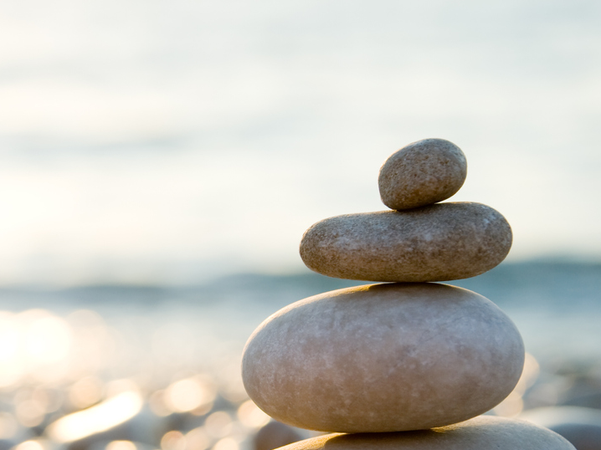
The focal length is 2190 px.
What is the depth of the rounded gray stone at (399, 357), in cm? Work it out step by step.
Edges: (241, 359), (524, 359)
True size ≈ 8.4 cm
Size in the image = 524 - 241 = 283 px
Depth = focal length * true size / size in the image = 2190 * 8.4 / 283 = 65.0 cm
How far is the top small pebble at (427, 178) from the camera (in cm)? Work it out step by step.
Edges: (379, 174), (466, 174)
True size ≈ 2.6 cm
Size in the image = 466 - 379 = 87 px
Depth = focal length * true size / size in the image = 2190 * 2.6 / 87 = 65.4 cm
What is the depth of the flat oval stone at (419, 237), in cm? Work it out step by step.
Edges: (300, 242), (511, 241)
True size ≈ 6.3 cm
Size in the image = sqrt((511 - 300)^2 + (242 - 241)^2) = 211 px
Depth = focal length * true size / size in the image = 2190 * 6.3 / 211 = 65.4 cm
